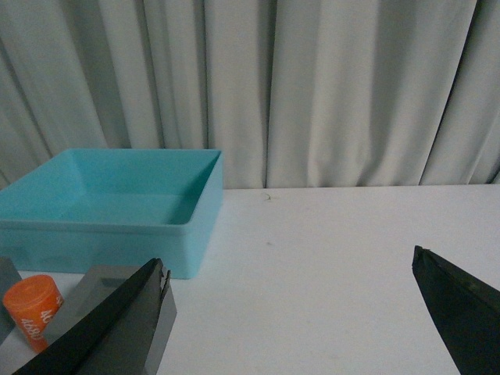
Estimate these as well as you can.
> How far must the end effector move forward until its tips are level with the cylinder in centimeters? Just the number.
13.8
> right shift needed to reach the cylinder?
Nope.
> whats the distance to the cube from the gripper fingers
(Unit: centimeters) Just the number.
31.0
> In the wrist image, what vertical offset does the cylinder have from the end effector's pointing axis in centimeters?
down by 20.1
